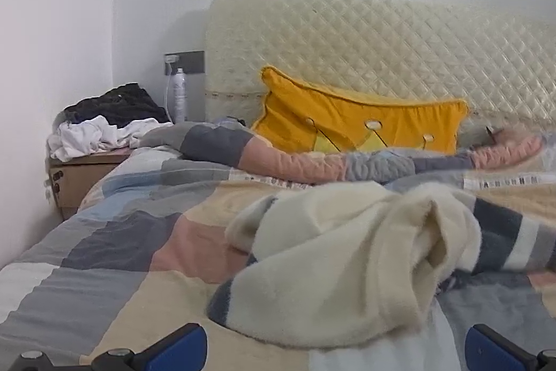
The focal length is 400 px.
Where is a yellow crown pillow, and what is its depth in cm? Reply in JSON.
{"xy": [360, 126], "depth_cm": 111.0}
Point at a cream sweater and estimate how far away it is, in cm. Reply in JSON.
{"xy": [354, 263], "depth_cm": 46.4}
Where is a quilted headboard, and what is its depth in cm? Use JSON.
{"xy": [445, 54], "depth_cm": 117.6}
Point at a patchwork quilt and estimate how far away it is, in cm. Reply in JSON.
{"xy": [124, 263], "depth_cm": 53.0}
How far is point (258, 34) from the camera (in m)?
1.20
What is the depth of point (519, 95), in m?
1.20
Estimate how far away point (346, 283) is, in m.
0.45
